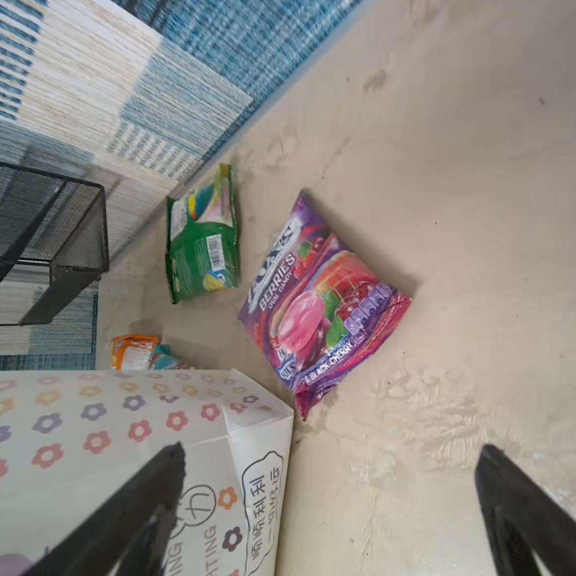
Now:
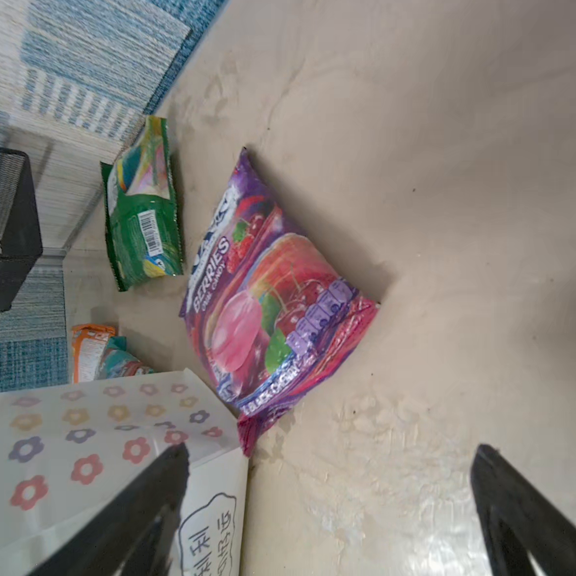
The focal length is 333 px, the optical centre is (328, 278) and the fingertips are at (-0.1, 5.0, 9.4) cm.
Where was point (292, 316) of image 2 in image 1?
[349, 307]
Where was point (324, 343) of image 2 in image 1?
[371, 326]
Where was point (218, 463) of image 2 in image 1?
[270, 428]
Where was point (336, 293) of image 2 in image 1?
[381, 291]
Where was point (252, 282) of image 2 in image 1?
[316, 284]
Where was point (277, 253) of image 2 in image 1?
[336, 263]
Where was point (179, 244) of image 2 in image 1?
[237, 263]
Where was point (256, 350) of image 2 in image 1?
[319, 332]
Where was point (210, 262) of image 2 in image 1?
[277, 272]
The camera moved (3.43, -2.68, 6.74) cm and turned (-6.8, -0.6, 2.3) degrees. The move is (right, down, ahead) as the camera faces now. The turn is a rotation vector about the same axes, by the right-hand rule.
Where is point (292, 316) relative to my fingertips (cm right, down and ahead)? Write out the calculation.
In image 1: (349, 307)
Lens distortion: small
Corrected for the turn = (349, 307) rotated by (6.8, 0.6, -2.3) degrees = (353, 266)
Disparity in x = 353 − 292 = 61 px
Pixels from centre = 353 − 328 = 25 px
Depth = (focal length × move right − pixels from centre × move ahead) ÷ disparity = (333 × 3.43 − 25 × 6.74) ÷ 61 = (1142.19 − 168.5) ÷ 61 = 973.69 ÷ 61 = 16.0 cm
Right of the camera = (x − centre x) × depth ÷ focal length = (292 − 328) × 16.0 ÷ 333 = -1.7 cm
Down from the camera = (y − centre y) × depth ÷ focal length = (316 − 278) × 16.0 ÷ 333 = 1.8 cm
Offset = (right, down, depth) − fingertips = (-1.7, 1.8, 16.0) − (-0.1, 5.0, 9.4) = (-1.6, -3.2, 6.6) cm
If I closed now, would that point be between the fingertips? no
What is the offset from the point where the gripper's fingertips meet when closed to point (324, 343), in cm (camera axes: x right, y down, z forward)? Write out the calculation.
In image 1: (371, 326)
Lens distortion: small
Corrected for the turn = (371, 326) rotated by (6.8, 0.6, -2.3) degrees = (375, 284)
Disparity in y = 284 − 343 = -59 px
Pixels from centre = 284 − 278 = 6 px
Depth = (focal length × move down − pixels from centre × move ahead) ÷ disparity = (333 × (-2.68) − 6 × 6.74) ÷ (-59) = (-892.44 − 40.44) ÷ (-59) = -932.88 ÷ (-59) = 15.8 cm
Right of the camera ≈ -0.2 cm
Down from the camera ≈ 2.9 cm
Offset = (right, down, depth) − fingertips = (-0.2, 2.9, 15.8) − (-0.1, 5.0, 9.4) = (-0.1, -2.1, 6.4) cm
If I closed now, would that point be between the fingertips? no
